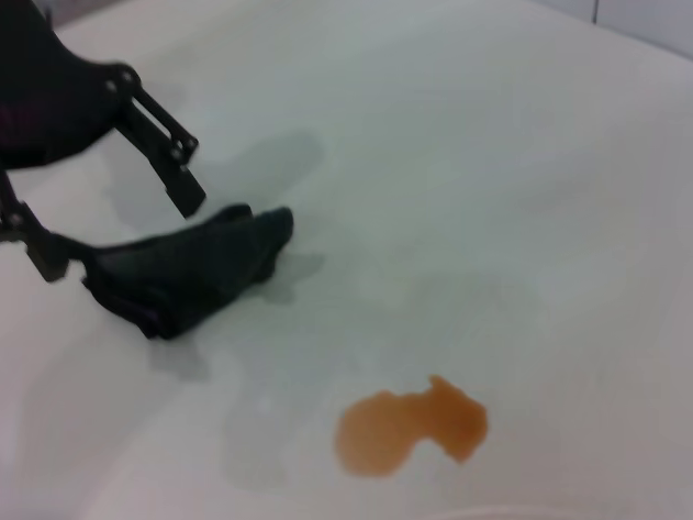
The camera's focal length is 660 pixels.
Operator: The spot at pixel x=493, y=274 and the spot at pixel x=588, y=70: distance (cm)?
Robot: 22.3
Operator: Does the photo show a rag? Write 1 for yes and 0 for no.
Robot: 1
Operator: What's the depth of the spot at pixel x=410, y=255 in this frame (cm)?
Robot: 40.2
